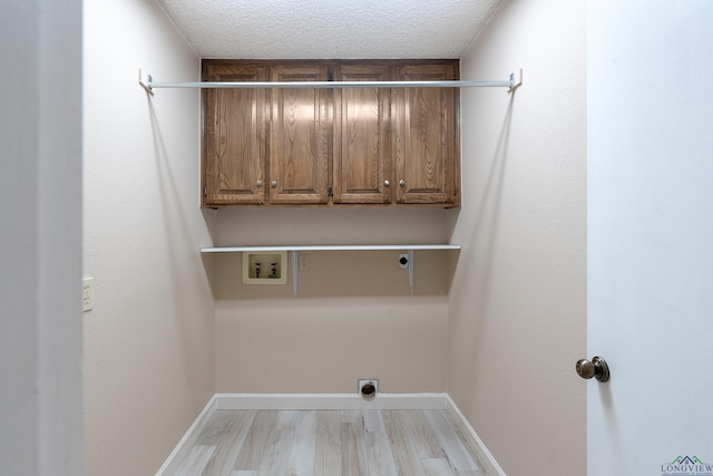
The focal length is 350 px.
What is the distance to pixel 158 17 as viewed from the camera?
1.75 m

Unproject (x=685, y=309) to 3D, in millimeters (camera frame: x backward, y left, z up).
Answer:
(-589, -548, -119)

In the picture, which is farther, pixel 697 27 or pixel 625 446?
pixel 625 446

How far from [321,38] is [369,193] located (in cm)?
96

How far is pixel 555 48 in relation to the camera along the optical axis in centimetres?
128

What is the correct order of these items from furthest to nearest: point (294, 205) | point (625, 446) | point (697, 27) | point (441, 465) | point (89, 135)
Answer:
point (294, 205)
point (441, 465)
point (89, 135)
point (625, 446)
point (697, 27)

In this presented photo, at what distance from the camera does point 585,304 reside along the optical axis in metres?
1.14

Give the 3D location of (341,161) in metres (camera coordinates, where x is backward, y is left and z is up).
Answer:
(-2.32, 0.10, 0.50)

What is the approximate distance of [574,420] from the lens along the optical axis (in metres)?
1.18

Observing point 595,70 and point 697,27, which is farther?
point 595,70

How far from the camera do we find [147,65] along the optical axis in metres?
1.64

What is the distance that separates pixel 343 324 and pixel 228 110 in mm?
1665

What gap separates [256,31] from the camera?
1983 millimetres

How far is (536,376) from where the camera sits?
4.65ft

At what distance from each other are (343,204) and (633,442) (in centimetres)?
186

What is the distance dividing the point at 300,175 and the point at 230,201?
487 millimetres

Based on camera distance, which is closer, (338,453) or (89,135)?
(89,135)

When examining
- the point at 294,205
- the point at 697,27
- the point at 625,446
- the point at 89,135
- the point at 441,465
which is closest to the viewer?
the point at 697,27

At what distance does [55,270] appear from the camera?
302mm

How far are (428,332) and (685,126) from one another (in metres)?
2.19

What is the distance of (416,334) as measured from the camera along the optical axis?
2596mm

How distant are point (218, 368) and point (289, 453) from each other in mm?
873

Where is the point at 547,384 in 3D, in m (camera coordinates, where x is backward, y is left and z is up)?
(-1.34, -0.72, -0.55)
